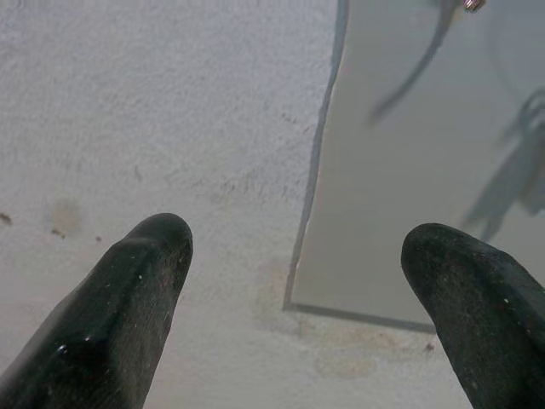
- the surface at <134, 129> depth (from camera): 19.2 cm
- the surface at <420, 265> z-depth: 9.4 cm
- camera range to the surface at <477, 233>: 18.6 cm
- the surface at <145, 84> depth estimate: 18.2 cm
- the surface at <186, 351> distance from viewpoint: 24.4 cm
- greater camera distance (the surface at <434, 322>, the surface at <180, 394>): the surface at <180, 394>
